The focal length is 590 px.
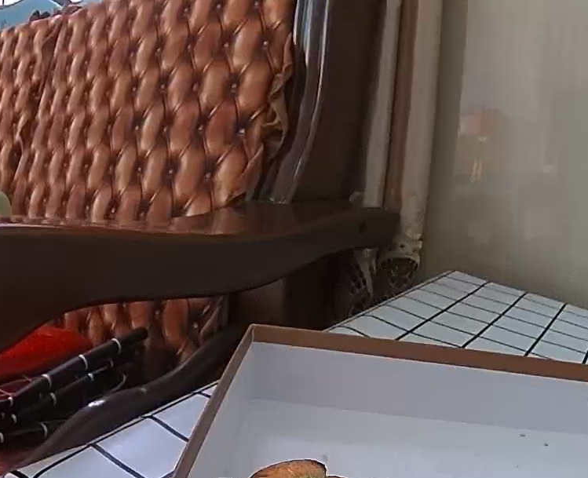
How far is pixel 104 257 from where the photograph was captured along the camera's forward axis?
34.0 centimetres

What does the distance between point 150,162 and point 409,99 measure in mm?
315

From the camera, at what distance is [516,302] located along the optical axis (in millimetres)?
593

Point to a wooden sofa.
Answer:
[30, 251]

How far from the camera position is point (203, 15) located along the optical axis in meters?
0.685

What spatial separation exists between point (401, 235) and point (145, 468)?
20.22 inches

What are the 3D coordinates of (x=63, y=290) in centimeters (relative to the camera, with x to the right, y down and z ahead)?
(-13.1, 2.5, 31.7)

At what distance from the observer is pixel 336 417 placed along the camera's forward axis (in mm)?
318

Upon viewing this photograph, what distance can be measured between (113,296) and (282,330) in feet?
0.362

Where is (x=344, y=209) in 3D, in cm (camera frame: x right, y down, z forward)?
(5.2, -3.1, 60.8)

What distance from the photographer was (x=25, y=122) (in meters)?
0.884

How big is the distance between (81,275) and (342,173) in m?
0.397

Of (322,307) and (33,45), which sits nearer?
(322,307)

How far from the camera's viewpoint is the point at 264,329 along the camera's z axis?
328mm

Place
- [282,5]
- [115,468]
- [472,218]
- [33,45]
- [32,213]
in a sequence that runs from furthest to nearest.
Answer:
[33,45], [32,213], [472,218], [282,5], [115,468]

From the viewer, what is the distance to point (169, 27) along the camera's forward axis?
0.716 metres

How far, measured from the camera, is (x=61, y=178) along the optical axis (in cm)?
78.2

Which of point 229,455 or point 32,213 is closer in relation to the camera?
point 229,455
